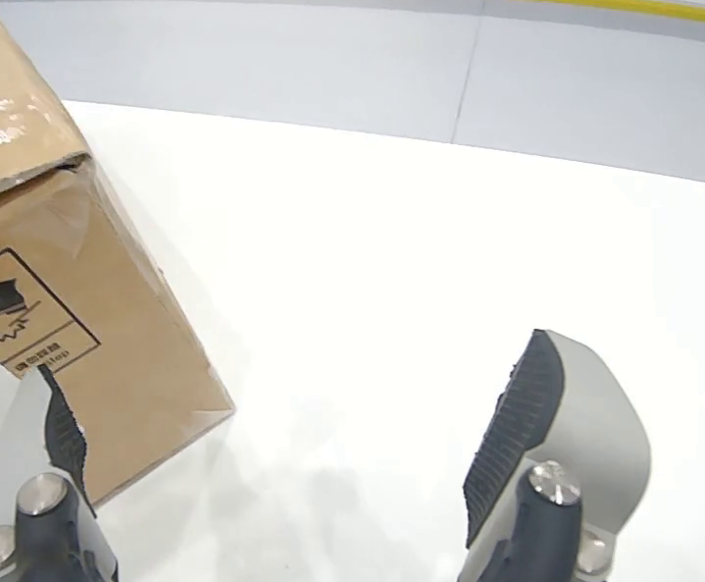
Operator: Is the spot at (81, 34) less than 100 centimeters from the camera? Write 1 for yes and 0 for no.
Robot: 0
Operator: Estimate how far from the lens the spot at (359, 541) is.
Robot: about 21.1 centimeters
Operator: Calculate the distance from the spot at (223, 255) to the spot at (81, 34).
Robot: about 185.5 centimeters
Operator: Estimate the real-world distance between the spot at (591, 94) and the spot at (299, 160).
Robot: about 129.4 centimeters
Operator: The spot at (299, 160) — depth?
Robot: about 34.1 centimeters
